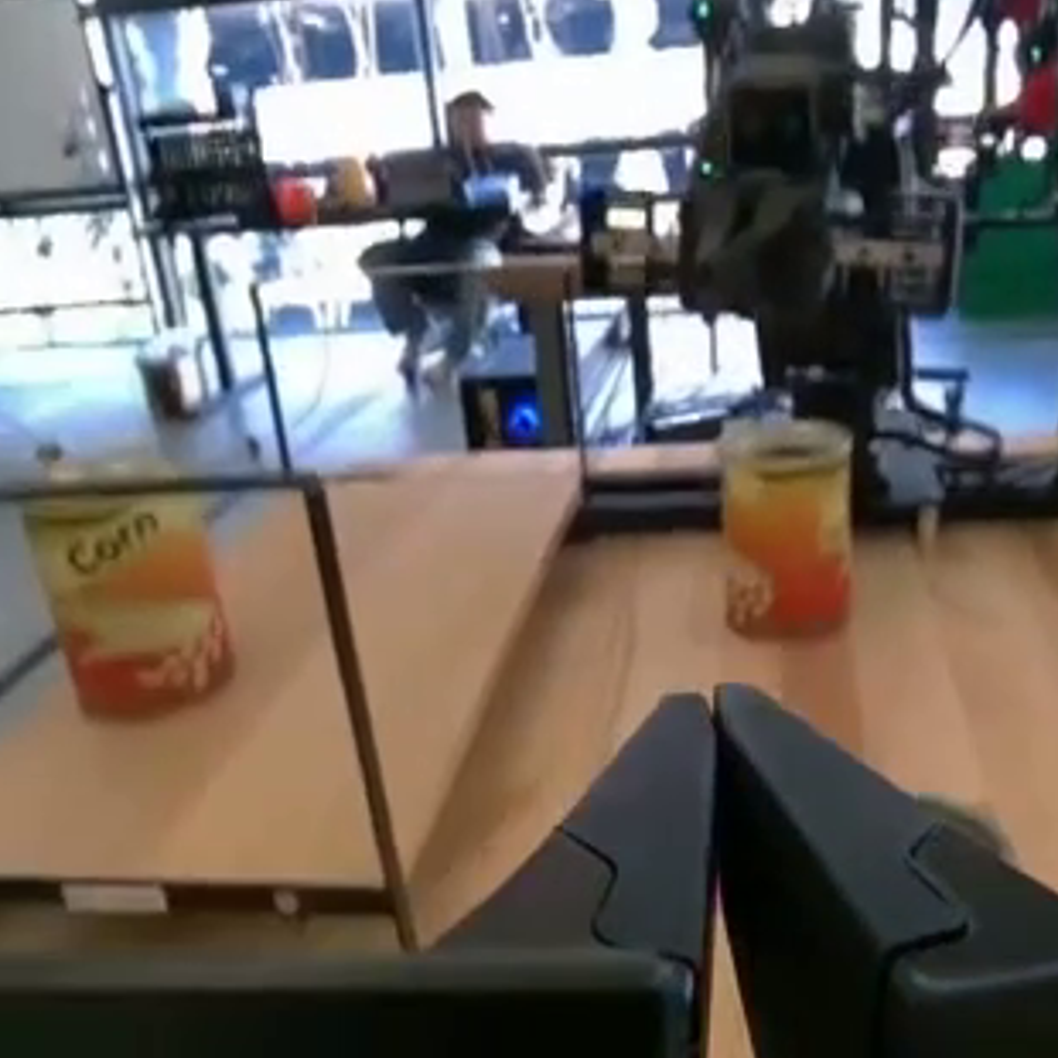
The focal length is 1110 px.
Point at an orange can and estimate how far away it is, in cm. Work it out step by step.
Pixel: (783, 459)
Edges: (725, 531), (848, 527)
Size in pixels = sqrt((848 - 725)^2 + (531 - 527)^2) = 123 px
True size ≈ 6.1 cm
Distance = focal length * true size / size in pixels = 1110 * 6.1 / 123 = 55.0 cm
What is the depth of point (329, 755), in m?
0.421
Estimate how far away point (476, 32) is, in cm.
358.4
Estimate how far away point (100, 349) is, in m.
4.180
